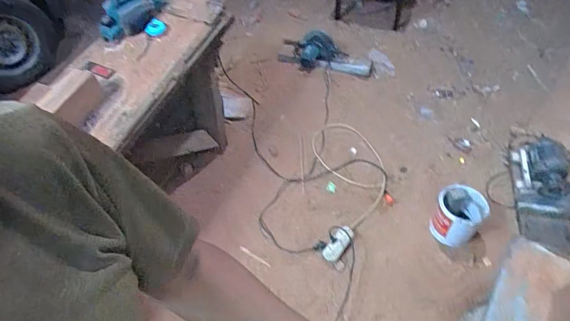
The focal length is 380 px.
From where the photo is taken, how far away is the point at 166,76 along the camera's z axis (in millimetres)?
1317

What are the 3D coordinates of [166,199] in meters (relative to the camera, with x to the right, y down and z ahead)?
(-0.113, 0.037, 0.355)

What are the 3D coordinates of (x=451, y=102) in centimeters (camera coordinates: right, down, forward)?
(101.7, -35.7, 229.5)

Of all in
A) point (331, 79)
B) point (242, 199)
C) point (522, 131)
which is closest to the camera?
point (242, 199)

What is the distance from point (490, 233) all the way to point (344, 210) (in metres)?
0.613

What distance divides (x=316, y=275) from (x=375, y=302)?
0.807ft

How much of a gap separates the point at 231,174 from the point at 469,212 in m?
1.050

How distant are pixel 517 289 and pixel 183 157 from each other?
1345 millimetres

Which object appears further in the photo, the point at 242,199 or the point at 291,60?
the point at 291,60

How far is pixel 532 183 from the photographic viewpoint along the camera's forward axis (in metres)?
1.676

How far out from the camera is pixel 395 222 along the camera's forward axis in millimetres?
1674

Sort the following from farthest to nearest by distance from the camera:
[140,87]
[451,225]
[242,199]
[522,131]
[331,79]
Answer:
1. [331,79]
2. [522,131]
3. [242,199]
4. [451,225]
5. [140,87]

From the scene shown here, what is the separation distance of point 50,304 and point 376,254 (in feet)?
4.778

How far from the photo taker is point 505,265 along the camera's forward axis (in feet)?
3.447

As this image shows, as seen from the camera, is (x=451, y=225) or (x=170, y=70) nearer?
(x=170, y=70)

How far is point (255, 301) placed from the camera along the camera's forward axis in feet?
1.556

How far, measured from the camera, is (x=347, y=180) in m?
1.796

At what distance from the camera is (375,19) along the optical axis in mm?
2640

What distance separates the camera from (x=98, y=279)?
23.5cm

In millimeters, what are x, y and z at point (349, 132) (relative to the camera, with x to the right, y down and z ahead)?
(346, -150, 2002)

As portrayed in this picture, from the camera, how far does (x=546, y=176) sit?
1.647 meters

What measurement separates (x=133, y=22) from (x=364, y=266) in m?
1.349
